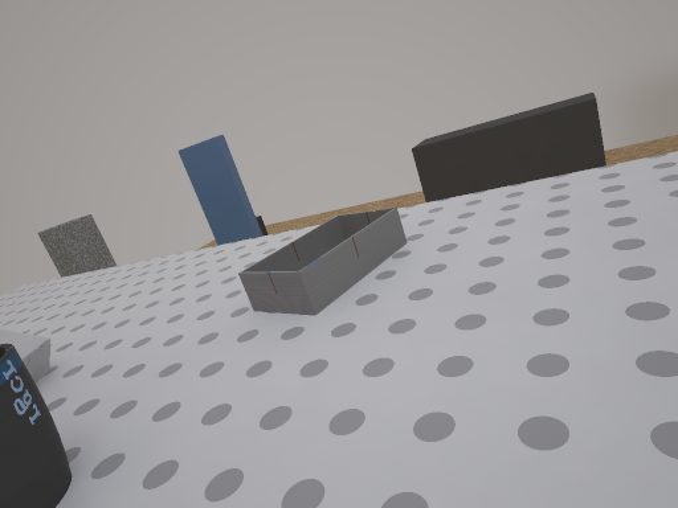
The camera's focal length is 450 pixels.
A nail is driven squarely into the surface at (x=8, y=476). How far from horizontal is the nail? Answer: About 6 deg.
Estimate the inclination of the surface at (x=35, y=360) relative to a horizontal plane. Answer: About 61 deg.
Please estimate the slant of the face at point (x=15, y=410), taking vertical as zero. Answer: About 2 deg.
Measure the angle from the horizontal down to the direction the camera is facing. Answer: About 16 deg.
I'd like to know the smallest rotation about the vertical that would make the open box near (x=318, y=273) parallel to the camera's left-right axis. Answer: About 50 deg.
